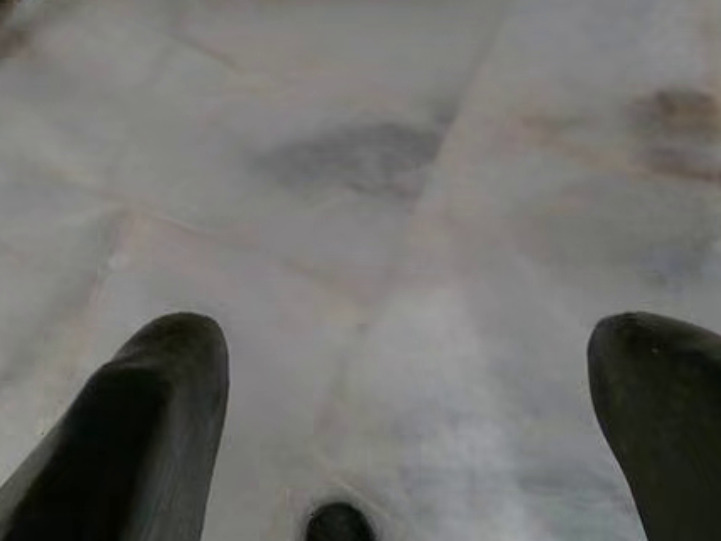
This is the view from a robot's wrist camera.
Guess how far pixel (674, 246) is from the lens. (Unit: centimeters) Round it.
Its depth is about 67 centimetres.
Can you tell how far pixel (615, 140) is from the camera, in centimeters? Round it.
70 centimetres, roughly.
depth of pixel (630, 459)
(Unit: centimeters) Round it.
Around 9 centimetres.
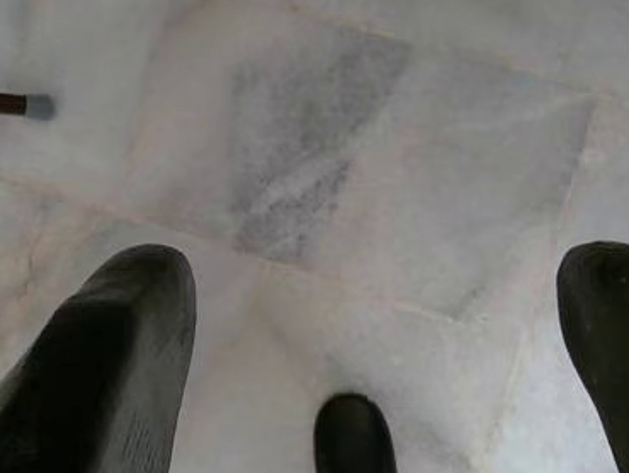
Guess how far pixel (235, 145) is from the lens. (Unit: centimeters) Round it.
Its depth is about 70 centimetres.
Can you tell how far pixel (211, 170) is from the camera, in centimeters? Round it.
70 centimetres, roughly.
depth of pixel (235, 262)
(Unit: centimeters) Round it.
Around 68 centimetres.
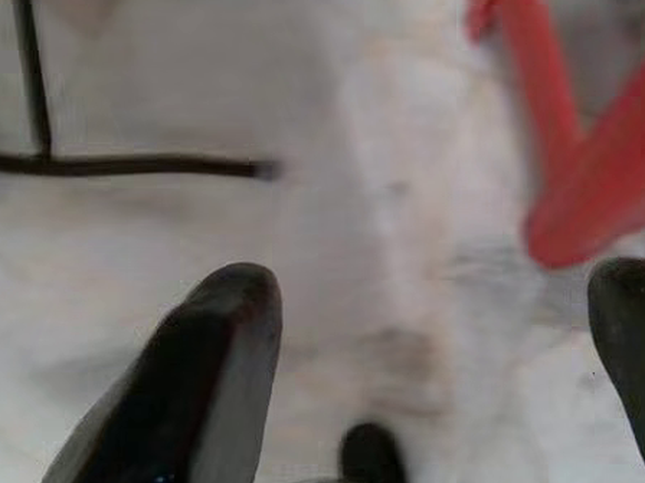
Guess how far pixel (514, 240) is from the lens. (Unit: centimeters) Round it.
Its depth is about 64 centimetres.
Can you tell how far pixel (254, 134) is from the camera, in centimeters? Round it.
78 centimetres, roughly.
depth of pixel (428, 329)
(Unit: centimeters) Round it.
Around 64 centimetres.
